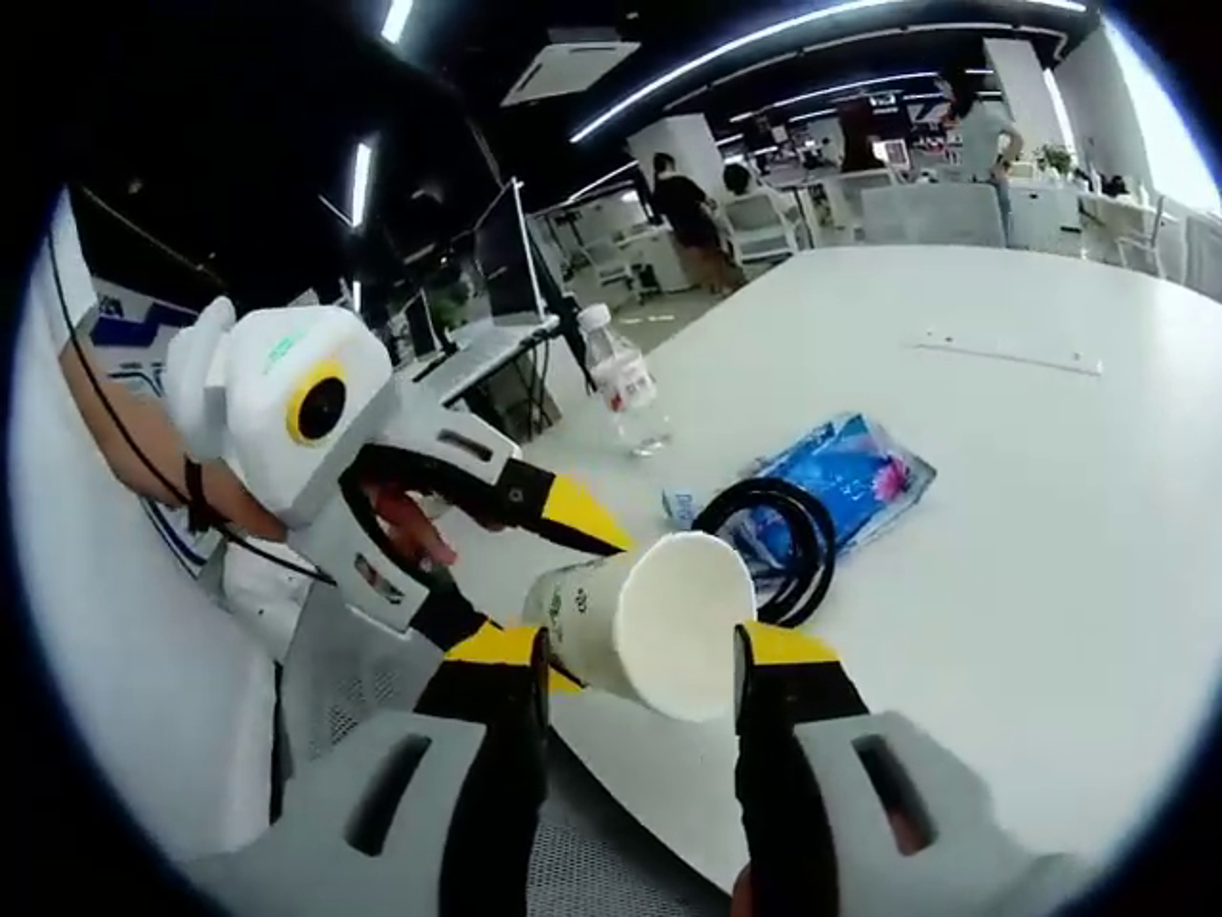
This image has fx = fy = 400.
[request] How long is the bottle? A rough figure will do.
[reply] I'd say 7 in.
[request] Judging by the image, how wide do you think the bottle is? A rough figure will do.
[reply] That'd be about 2 in.
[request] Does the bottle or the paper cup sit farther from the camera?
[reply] The bottle is more distant.
